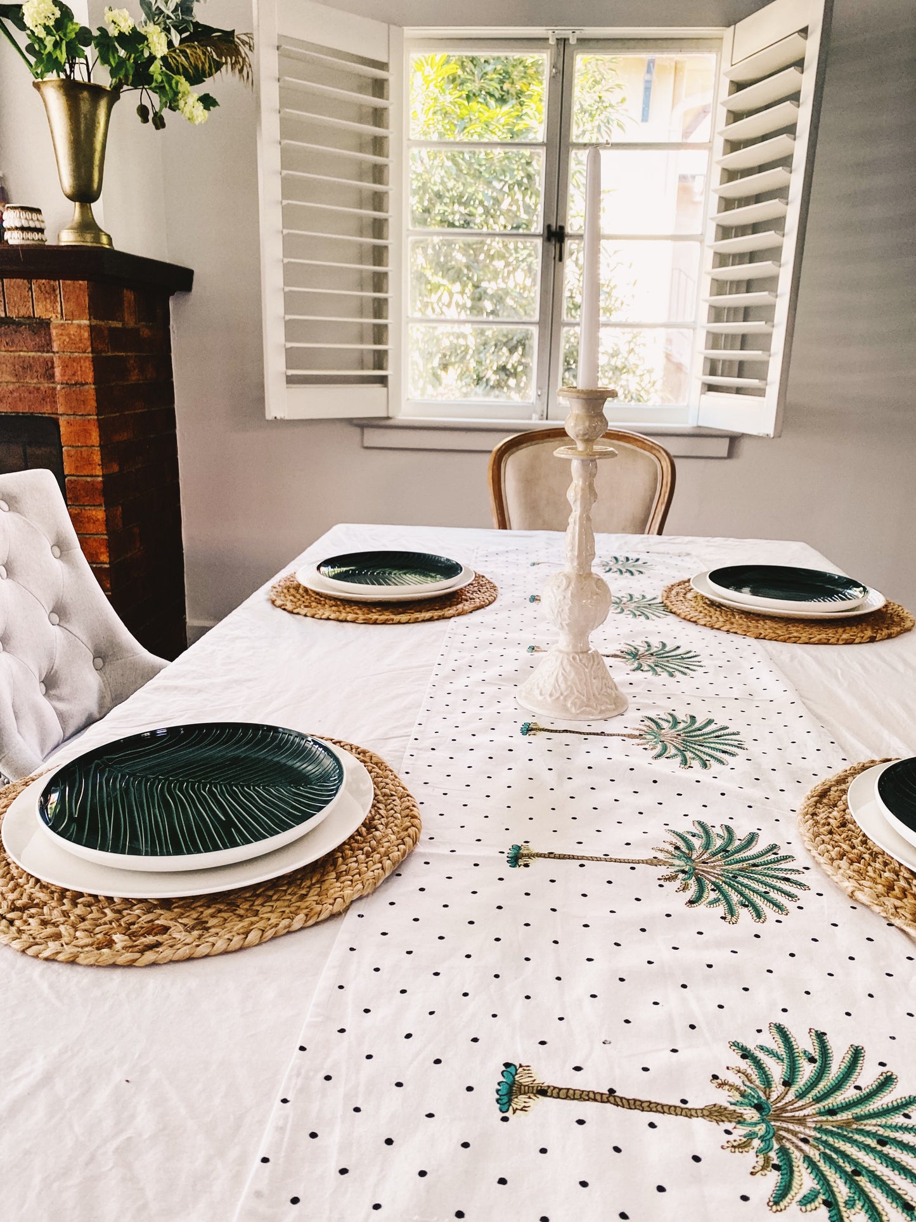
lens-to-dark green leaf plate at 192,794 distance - 4.0 ft
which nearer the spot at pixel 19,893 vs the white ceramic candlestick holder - the spot at pixel 19,893
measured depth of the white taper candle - 4.5 ft
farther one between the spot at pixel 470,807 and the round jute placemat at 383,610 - the round jute placemat at 383,610
